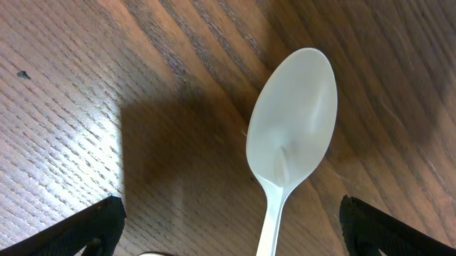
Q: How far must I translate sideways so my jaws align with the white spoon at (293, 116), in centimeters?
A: right 3.0 centimeters
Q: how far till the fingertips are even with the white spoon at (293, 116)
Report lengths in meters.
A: ~0.024 meters
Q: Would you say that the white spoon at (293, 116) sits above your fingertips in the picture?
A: yes
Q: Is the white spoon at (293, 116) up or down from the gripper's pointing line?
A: up
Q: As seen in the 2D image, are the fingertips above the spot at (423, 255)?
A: yes
